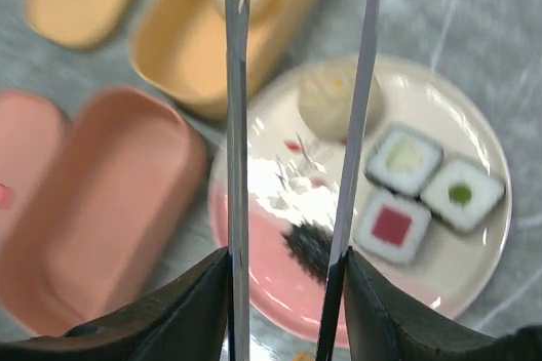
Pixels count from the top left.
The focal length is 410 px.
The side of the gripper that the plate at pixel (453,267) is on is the right.
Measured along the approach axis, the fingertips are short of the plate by 6 cm.
